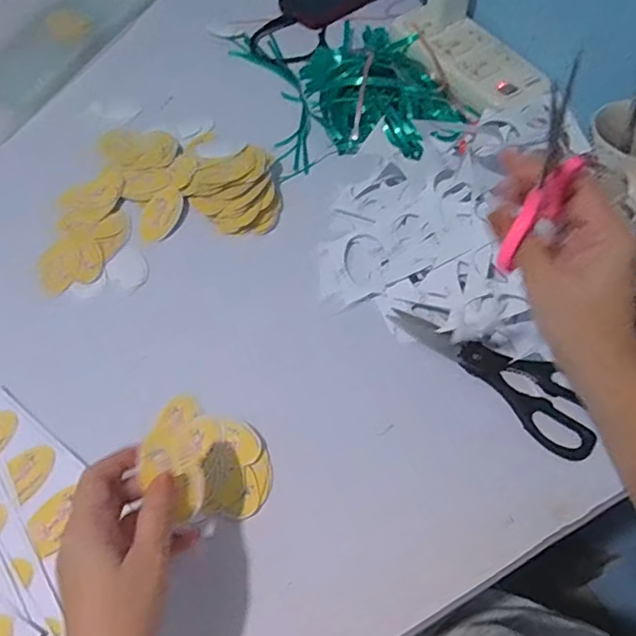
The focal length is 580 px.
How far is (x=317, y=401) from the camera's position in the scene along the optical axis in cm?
49.6

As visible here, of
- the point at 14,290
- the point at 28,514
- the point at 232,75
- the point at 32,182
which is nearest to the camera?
the point at 28,514

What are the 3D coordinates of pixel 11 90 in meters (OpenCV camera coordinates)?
(-0.388, -0.288, 0.725)

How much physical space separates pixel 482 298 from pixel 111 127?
0.47 m

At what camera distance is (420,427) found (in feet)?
1.55

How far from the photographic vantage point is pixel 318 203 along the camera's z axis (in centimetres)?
60.8

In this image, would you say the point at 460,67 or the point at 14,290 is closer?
the point at 14,290

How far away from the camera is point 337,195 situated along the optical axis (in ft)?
2.01

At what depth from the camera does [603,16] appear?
1.982 ft

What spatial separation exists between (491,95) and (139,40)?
46.8 centimetres

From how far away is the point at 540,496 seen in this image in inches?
17.44

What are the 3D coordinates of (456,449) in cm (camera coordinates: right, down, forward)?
(11.1, 10.5, 46.2)

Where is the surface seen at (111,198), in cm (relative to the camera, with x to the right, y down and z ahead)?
(-22.0, -12.7, 61.2)

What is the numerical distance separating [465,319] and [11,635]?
41.5 cm

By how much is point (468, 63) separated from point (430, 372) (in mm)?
407

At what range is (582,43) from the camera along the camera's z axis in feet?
2.11

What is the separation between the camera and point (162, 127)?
688 millimetres

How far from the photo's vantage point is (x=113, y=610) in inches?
12.02

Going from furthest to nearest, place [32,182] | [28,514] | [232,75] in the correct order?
[232,75] > [32,182] > [28,514]

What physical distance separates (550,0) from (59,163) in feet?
1.91

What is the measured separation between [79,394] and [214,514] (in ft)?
0.53

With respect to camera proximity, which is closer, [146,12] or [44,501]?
[44,501]

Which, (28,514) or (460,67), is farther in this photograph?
(460,67)
